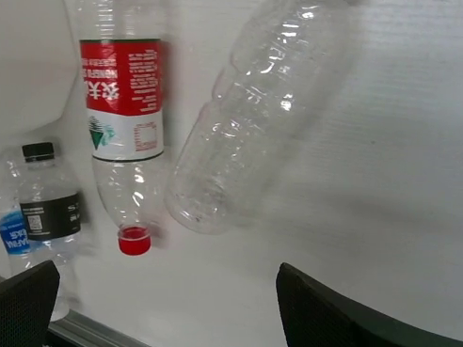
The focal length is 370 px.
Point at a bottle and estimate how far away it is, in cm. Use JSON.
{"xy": [277, 79], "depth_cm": 26.9}
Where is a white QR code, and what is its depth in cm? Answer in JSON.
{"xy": [36, 225], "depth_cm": 39.4}
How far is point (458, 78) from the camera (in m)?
0.217
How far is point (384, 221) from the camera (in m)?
0.271
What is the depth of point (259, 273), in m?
0.346
